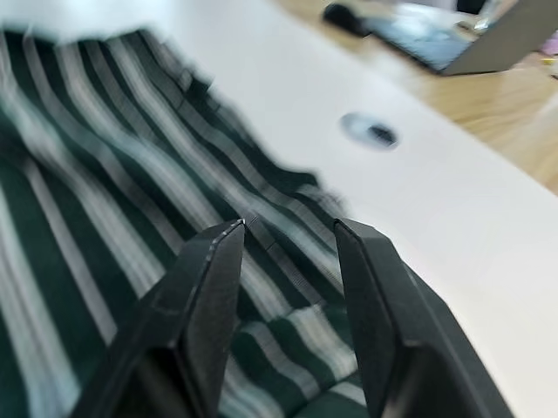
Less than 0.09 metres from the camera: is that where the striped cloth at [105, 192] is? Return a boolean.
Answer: false
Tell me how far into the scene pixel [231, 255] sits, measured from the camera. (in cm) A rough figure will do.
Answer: 8 centimetres
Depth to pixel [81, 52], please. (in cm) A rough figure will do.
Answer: 23 centimetres
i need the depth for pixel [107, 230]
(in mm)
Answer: 140 millimetres
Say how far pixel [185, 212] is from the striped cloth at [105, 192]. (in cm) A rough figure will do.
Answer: 5 centimetres
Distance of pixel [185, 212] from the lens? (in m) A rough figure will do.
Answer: 0.16 metres
